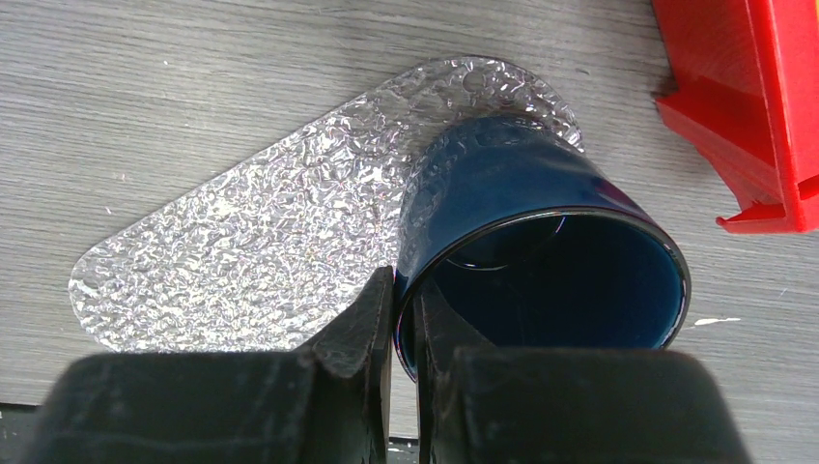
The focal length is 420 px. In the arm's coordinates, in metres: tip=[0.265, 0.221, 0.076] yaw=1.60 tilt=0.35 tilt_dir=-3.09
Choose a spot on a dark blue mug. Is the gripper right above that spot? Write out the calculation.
Dark blue mug: pixel (555, 266)
Where the gripper would land: (407, 205)
Gap right in the image ≈ 0.067 m
Gap up in the image ≈ -0.016 m
Image right, in the arm's axes = (cos(yaw), sin(yaw)) = (cos(1.60), sin(1.60)) = (-0.029, 1.000)
Image up, in the arm's axes = (-sin(yaw), cos(yaw)) = (-1.000, -0.029)
Move = gap right × image right + gap up × image up = 0.067 × (-0.029, 1.000) + (-0.016) × (-1.000, -0.029) = (0.014, 0.067) m
Goal = tip + move = (0.265, 0.221) + (0.014, 0.067) = (0.279, 0.288) m
Distance to move = √(0.014² + 0.067²) = 0.068 m
Lined up (within 0.02 m)? 0.068 ≥ 0.02, so no
